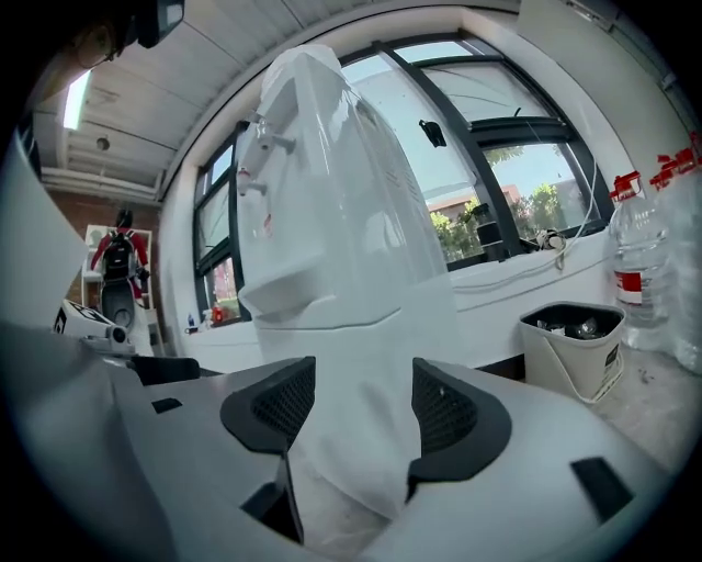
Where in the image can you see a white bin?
(570, 346)

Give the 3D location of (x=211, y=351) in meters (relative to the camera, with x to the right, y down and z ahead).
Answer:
(-1.041, 0.500, 0.884)

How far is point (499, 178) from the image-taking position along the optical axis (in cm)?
60.9

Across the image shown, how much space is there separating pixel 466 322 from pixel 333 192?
1.584 feet

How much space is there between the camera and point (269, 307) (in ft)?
0.565

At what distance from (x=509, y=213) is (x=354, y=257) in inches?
33.12

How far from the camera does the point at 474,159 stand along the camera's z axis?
59.1 cm

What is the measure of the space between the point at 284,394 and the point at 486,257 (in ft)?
2.633

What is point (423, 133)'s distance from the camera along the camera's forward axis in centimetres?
72.6

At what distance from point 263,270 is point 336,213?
0.722 feet

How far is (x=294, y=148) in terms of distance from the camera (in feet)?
0.628

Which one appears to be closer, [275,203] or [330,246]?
[330,246]

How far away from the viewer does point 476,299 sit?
409mm

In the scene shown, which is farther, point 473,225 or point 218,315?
point 218,315

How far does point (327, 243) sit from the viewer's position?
0.387 feet

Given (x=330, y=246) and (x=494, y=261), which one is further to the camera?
(x=494, y=261)

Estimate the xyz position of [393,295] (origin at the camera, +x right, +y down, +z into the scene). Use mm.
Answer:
(26, 12, 127)

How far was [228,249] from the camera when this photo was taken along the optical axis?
1.192 meters
